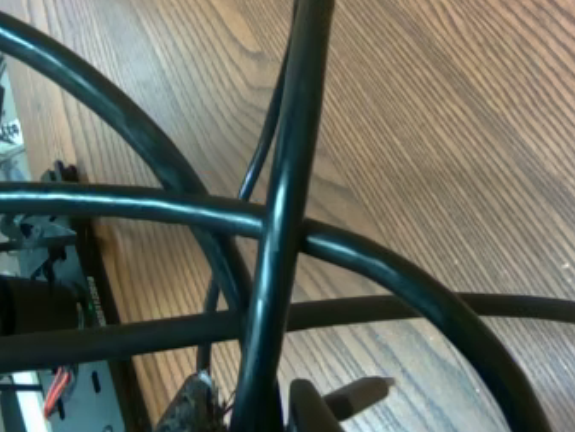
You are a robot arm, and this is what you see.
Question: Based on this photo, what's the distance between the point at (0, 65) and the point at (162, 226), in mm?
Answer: 2498

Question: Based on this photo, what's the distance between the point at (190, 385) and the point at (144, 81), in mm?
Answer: 426

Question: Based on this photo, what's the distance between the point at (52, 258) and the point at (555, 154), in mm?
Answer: 356

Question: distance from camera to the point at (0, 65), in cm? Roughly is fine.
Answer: 247

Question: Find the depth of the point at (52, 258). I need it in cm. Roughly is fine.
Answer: 43

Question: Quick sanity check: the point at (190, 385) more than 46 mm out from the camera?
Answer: yep

